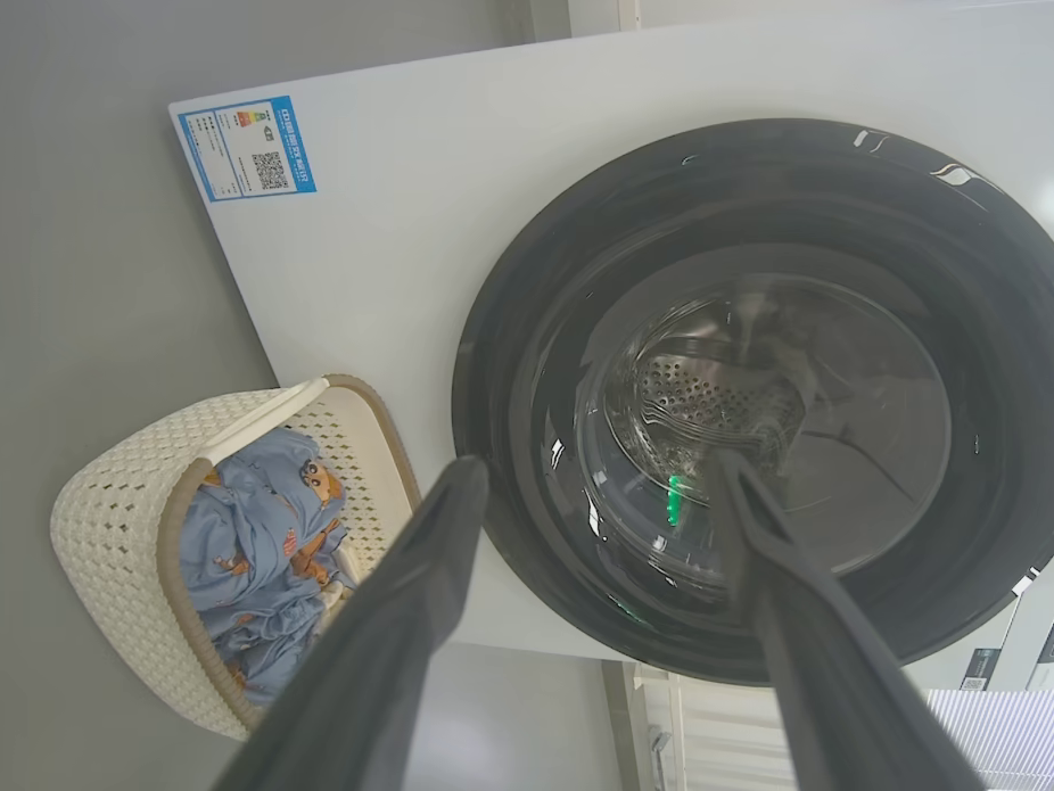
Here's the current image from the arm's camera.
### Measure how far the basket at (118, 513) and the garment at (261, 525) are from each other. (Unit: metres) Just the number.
0.108

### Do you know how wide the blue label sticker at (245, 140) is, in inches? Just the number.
2.5

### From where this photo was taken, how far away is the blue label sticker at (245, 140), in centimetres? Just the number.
38.2

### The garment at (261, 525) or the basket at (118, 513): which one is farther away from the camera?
garment

